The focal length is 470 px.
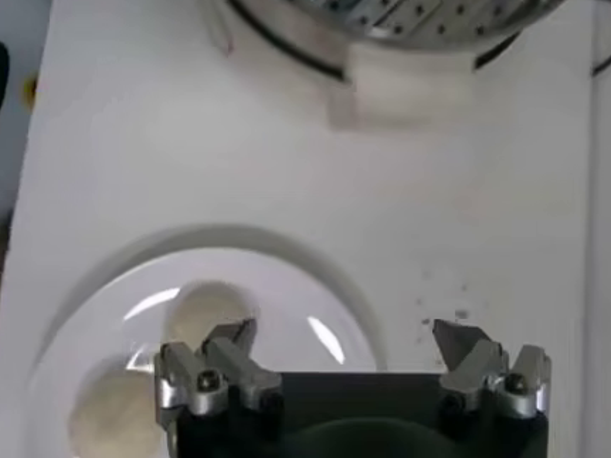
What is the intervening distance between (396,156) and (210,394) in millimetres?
393

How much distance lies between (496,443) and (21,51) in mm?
1087

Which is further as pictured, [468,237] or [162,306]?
[468,237]

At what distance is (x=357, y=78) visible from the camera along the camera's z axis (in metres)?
0.29

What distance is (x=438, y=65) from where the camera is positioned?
11.60 inches

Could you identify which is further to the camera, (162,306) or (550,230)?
(550,230)

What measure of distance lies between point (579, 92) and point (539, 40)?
78 mm

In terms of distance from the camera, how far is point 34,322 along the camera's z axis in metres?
0.43

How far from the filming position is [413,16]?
1.158 feet

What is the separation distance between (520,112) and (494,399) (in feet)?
1.49

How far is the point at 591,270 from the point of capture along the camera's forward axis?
518 millimetres

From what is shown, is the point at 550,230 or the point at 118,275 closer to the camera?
the point at 118,275

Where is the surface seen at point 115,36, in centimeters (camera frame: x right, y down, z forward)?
(-18.5, -18.8, 46.1)

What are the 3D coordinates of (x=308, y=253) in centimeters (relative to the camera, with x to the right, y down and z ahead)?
(0.3, 2.4, 47.1)

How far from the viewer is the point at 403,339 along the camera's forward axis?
478 mm

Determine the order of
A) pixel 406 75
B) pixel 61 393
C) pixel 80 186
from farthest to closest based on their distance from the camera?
pixel 80 186
pixel 61 393
pixel 406 75

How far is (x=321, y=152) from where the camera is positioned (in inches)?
19.02

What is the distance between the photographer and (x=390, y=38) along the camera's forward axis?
27.7 cm

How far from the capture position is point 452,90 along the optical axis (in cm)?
29.9

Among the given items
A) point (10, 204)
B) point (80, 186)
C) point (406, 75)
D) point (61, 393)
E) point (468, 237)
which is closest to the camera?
point (406, 75)

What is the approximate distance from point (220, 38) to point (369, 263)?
0.27 m

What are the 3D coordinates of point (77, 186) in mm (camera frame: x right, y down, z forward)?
(-212, -40, 443)

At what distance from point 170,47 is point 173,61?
15 mm
